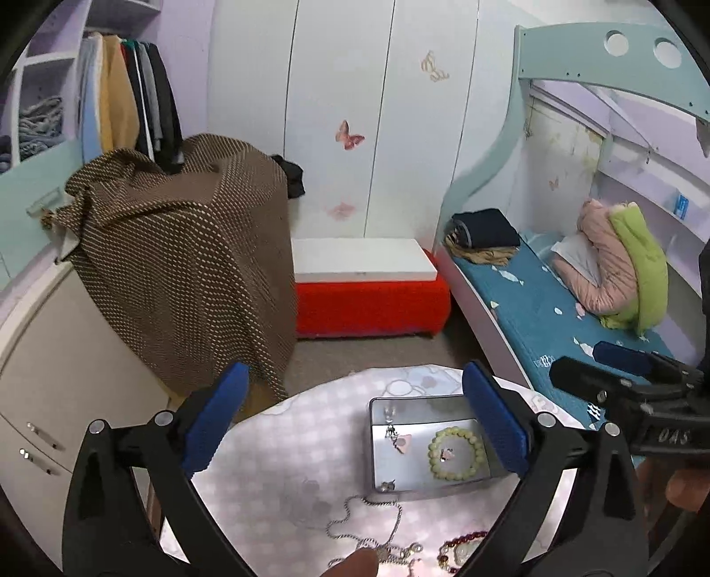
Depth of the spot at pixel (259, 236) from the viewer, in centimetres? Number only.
65.0
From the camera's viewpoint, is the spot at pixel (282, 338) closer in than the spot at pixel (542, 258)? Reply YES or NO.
YES
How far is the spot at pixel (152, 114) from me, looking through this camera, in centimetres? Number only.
61.5
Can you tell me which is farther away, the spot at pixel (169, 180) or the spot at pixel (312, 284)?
spot at pixel (312, 284)
